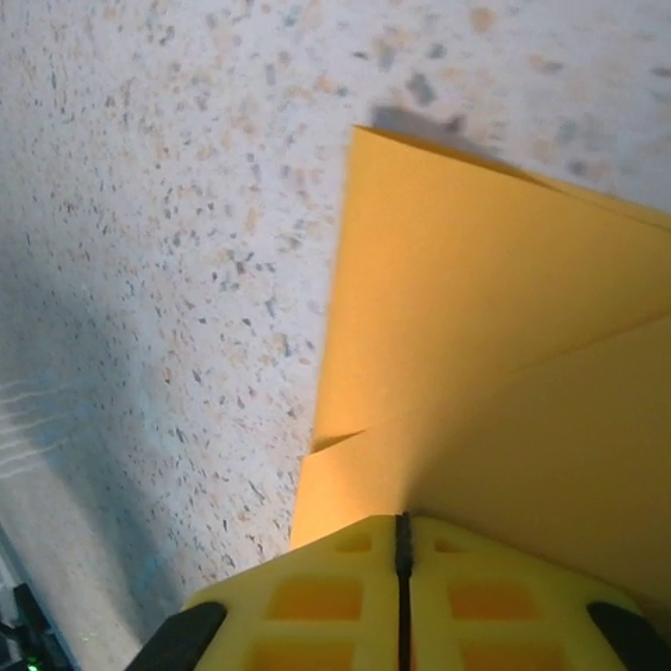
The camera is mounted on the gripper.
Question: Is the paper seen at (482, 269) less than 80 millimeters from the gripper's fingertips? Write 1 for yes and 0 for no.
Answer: 1

